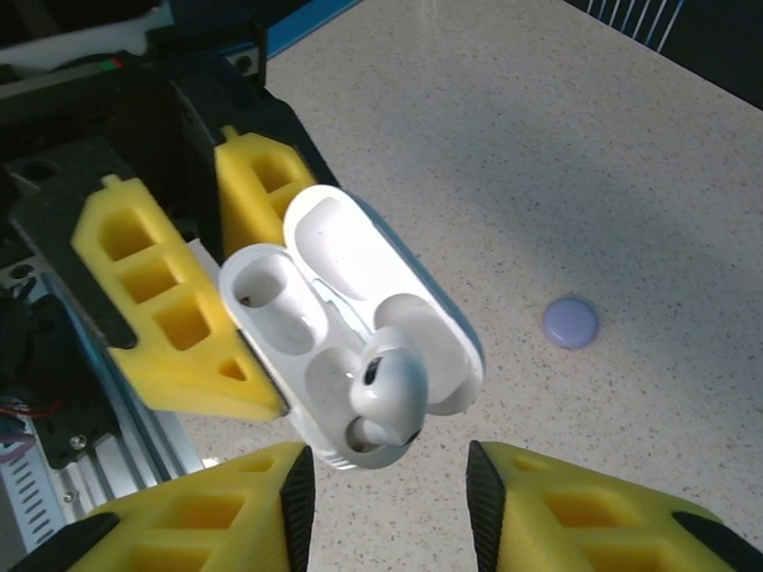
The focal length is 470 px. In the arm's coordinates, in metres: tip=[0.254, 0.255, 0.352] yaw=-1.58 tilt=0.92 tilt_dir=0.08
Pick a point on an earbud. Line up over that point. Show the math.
Earbud: at (392, 399)
Going straight down, the gripper lands at: (390, 464)
Offset right in the image ≈ 0.003 m
Offset up in the image ≈ 0.009 m
Image right, in the arm's axes = (cos(yaw), sin(yaw)) = (cos(-1.58), sin(-1.58)) = (-0.009, -1.000)
Image up, in the arm's axes = (-sin(yaw), cos(yaw)) = (1.000, -0.009)
Move = offset right · image right + offset up · image up = 0.003 · (-0.009, -1.000) + 0.009 · (1.000, -0.009) = (0.009, -0.003) m
Goal = tip + move = (0.254, 0.255) + (0.009, -0.003) = (0.263, 0.252) m
Length of the move = √(0.009² + (-0.003)²) = 0.009 m
Lined up before the move (within 0.02 m)? 0.009 < 0.02, so yes
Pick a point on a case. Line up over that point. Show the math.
Case: at (299, 315)
Going straight down, the gripper lands at: (390, 464)
Offset right in the image ≈ -0.021 m
Offset up in the image ≈ 0.034 m
Image right, in the arm's axes = (cos(yaw), sin(yaw)) = (cos(-1.58), sin(-1.58)) = (-0.009, -1.000)
Image up, in the arm's axes = (-sin(yaw), cos(yaw)) = (1.000, -0.009)
Move = offset right · image right + offset up · image up = -0.021 · (-0.009, -1.000) + 0.034 · (1.000, -0.009) = (0.034, 0.021) m
Goal = tip + move = (0.254, 0.255) + (0.034, 0.021) = (0.288, 0.276) m
Length of the move = √(0.034² + 0.021²) = 0.040 m
Lined up before the move (within 0.02 m)? 0.040 ≥ 0.02, so no
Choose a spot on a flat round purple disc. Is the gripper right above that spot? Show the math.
Flat round purple disc: at (571, 323)
Going straight down, the gripper lands at: (390, 464)
Offset right in the image ≈ 0.132 m
Offset up in the image ≈ 0.151 m
Image right, in the arm's axes = (cos(yaw), sin(yaw)) = (cos(-1.58), sin(-1.58)) = (-0.009, -1.000)
Image up, in the arm's axes = (-sin(yaw), cos(yaw)) = (1.000, -0.009)
Move = offset right · image right + offset up · image up = 0.132 · (-0.009, -1.000) + 0.151 · (1.000, -0.009) = (0.150, -0.133) m
Goal = tip + move = (0.254, 0.255) + (0.150, -0.133) = (0.404, 0.122) m
Length of the move = √(0.150² + (-0.133)²) = 0.200 m
Lined up (within 0.02 m)? 0.200 ≥ 0.02, so no
